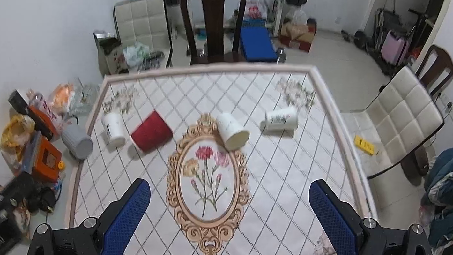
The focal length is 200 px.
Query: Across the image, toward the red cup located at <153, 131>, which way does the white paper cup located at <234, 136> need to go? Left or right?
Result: Left
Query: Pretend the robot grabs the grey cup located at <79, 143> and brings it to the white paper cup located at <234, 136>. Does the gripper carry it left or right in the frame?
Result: Right
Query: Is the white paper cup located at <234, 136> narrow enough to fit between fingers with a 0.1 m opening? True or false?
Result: True
